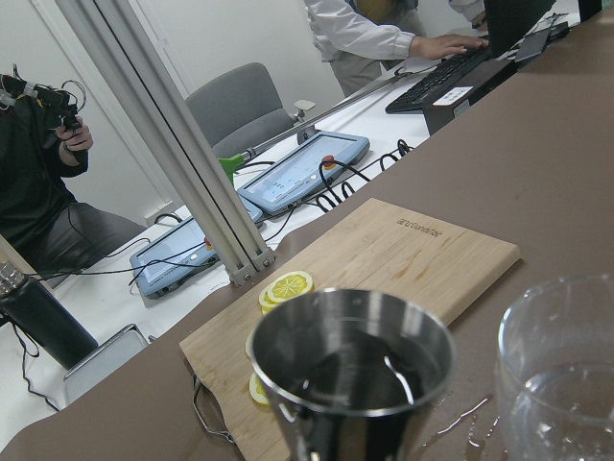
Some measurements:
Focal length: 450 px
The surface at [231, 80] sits 207.0 centimetres from the camera.
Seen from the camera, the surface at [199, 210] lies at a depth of 56.1 centimetres.
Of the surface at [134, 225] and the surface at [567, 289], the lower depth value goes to the surface at [567, 289].
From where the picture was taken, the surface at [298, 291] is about 52.3 centimetres away.
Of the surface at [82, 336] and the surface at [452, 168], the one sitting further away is the surface at [82, 336].
